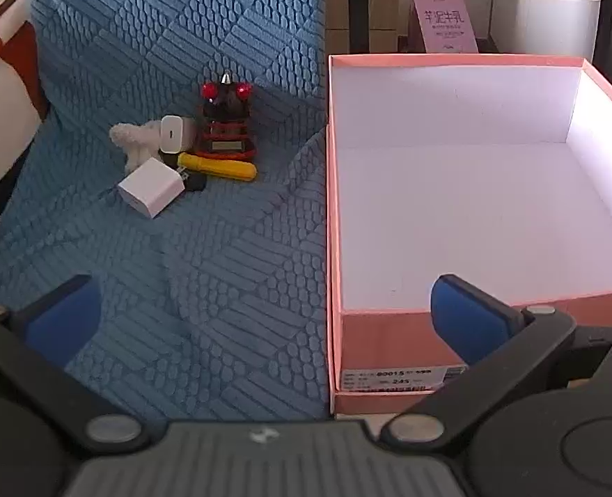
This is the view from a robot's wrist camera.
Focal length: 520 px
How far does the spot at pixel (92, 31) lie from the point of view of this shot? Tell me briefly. About 20 inches from the camera.
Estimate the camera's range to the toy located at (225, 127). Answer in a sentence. I'd say 21 inches.
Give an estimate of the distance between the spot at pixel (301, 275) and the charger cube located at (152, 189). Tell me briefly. About 7 inches apart.
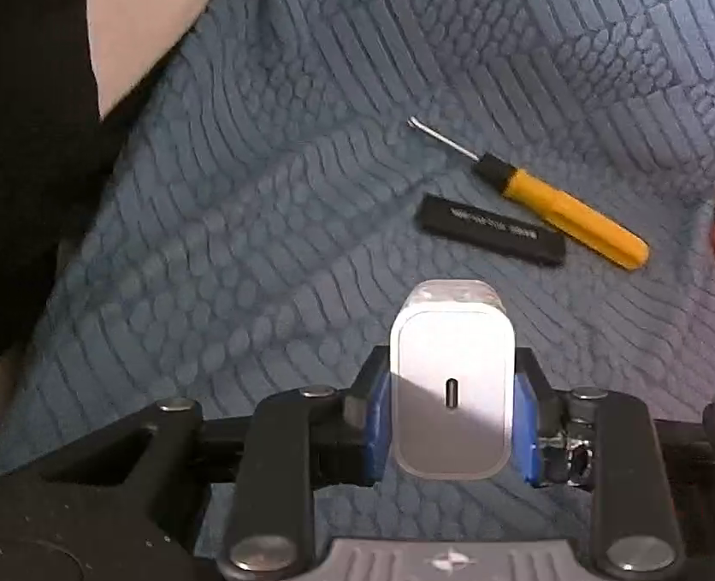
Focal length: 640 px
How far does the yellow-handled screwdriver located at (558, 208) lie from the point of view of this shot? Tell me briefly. About 13 inches from the camera.
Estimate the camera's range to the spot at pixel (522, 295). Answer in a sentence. I'd say 12 inches.
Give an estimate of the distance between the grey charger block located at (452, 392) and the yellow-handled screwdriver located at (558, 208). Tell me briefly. About 10 inches apart.
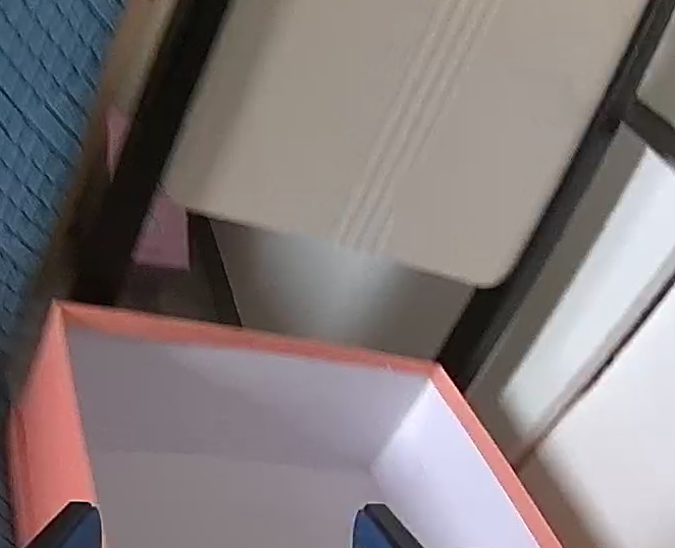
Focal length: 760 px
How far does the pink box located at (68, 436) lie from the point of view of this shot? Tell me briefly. About 14 inches from the camera.
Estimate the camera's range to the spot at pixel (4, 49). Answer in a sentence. I'd say 14 inches.
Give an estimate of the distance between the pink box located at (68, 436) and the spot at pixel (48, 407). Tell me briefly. About 2 inches apart.
